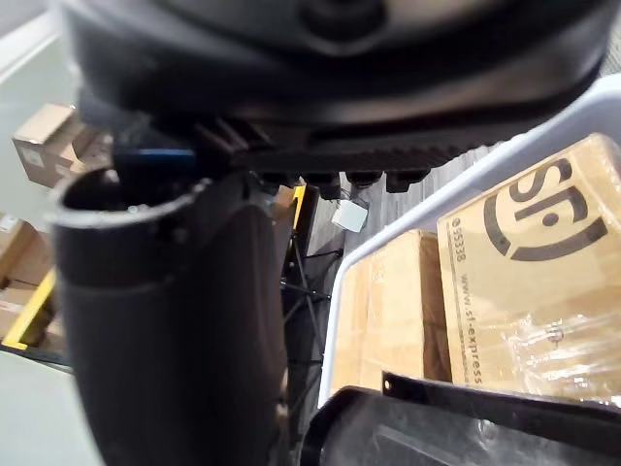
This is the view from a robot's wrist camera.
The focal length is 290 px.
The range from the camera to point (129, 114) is 5.0 cm.
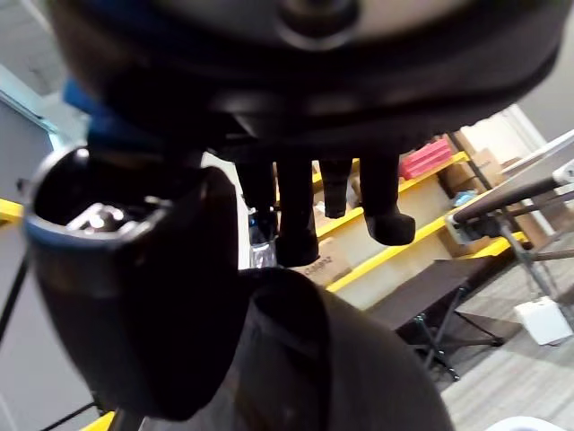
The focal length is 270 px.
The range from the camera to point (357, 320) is 8.4 cm.
